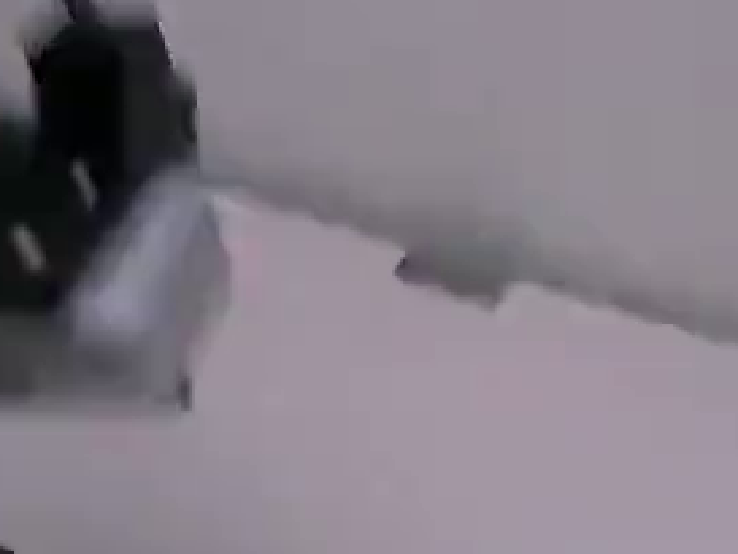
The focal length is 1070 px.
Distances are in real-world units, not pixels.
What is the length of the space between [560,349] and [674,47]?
17.3 centimetres

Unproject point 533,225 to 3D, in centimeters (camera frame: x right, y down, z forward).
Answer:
(9.9, -3.1, 62.4)

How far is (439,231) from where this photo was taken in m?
0.66

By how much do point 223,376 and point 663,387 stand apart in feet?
0.74

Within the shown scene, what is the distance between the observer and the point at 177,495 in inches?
19.42

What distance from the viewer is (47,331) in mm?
203

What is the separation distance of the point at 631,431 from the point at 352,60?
0.867 ft

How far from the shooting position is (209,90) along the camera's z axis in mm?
680

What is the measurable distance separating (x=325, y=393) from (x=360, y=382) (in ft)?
0.06

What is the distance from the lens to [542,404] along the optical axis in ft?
1.77

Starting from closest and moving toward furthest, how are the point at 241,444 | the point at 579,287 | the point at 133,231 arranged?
the point at 133,231 → the point at 241,444 → the point at 579,287

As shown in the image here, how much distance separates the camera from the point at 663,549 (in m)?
0.47

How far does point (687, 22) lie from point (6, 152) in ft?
1.20

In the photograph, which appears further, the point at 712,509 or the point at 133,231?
the point at 712,509

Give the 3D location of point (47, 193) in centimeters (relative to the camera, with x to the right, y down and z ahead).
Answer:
(-6.0, -1.6, 20.9)

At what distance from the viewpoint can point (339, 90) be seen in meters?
0.64

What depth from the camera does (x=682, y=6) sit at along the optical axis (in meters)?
0.51

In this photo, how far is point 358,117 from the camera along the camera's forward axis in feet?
2.10

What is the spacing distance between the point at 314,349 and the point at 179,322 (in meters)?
0.37

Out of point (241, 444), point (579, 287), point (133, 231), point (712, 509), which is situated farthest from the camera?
point (579, 287)

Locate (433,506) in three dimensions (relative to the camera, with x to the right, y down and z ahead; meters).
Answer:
(0.031, 0.103, 0.488)
